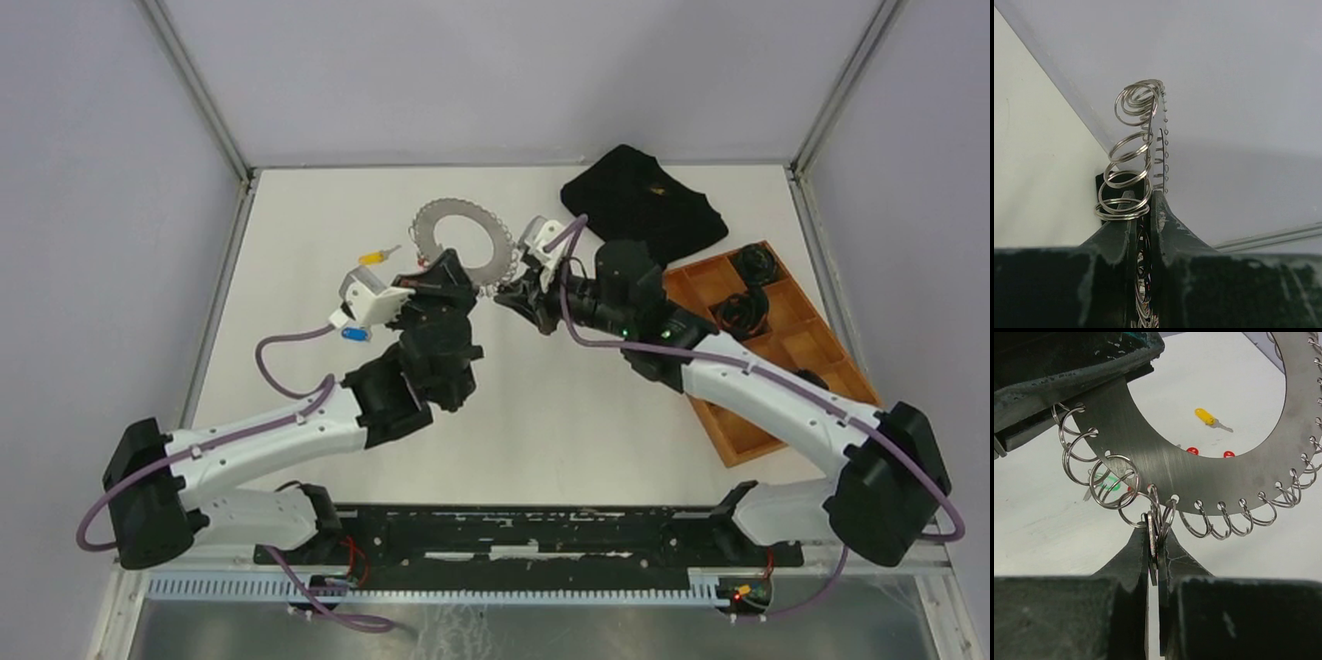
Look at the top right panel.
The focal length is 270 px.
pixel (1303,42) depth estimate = 51.6 centimeters
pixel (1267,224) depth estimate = 83.2 centimeters
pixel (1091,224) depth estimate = 56.6 centimeters
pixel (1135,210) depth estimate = 11.2 centimeters
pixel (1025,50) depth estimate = 55.4 centimeters
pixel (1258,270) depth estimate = 3.2 centimeters
